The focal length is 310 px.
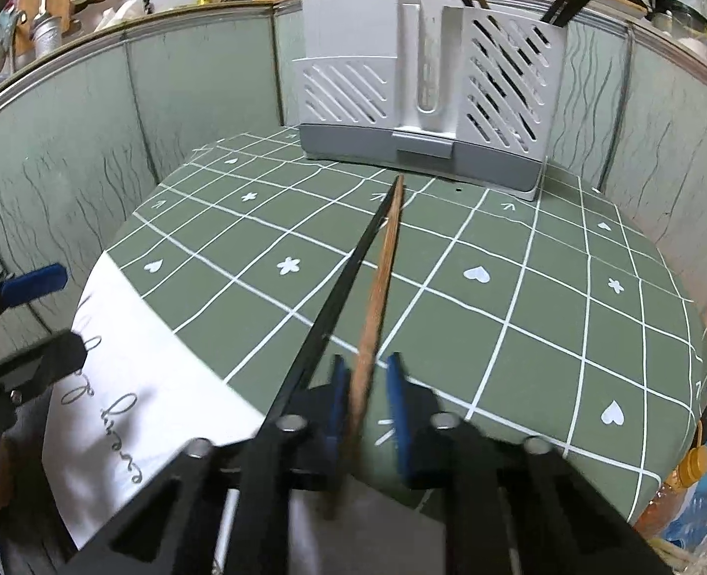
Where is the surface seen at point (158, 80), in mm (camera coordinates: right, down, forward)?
(-460, -484, 476)

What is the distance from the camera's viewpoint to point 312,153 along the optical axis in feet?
0.957

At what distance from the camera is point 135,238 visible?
21.7cm

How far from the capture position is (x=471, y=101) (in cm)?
19.8

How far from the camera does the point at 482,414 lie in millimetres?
109

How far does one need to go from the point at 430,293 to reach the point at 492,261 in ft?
0.168

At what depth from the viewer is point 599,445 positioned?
87 millimetres

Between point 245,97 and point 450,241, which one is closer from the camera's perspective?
point 450,241

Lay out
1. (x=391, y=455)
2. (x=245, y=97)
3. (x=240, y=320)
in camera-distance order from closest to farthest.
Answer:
(x=391, y=455) → (x=240, y=320) → (x=245, y=97)

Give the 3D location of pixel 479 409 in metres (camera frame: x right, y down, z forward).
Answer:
(0.052, 0.050, 0.111)

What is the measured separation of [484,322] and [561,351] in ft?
0.148

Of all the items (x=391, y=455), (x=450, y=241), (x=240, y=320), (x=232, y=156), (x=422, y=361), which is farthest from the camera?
(x=232, y=156)

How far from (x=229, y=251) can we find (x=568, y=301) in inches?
8.53

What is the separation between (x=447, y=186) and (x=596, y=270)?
0.142 meters

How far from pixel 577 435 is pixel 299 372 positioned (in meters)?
0.127

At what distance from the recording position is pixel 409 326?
0.468 feet

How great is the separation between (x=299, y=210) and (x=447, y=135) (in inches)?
5.54

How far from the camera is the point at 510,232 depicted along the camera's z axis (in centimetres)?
19.5

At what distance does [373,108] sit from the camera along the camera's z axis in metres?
0.238

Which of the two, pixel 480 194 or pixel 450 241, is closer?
pixel 450 241

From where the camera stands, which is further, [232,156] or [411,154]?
[232,156]

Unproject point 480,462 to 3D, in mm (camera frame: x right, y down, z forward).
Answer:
(30, 42, 60)

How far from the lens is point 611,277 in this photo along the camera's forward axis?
15.9cm
